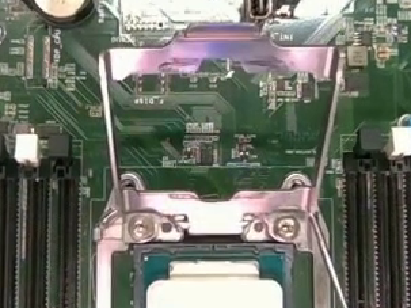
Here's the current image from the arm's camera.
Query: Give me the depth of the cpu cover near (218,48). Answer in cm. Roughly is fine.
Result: I'd estimate 18 cm.
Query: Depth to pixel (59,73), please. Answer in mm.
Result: It's about 179 mm away.
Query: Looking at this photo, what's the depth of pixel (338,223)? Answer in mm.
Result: 180 mm from the camera.
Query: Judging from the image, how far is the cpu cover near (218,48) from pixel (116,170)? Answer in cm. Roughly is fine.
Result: Around 5 cm.
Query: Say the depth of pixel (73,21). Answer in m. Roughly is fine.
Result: The depth is 0.18 m.
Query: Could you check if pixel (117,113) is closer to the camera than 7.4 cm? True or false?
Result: False
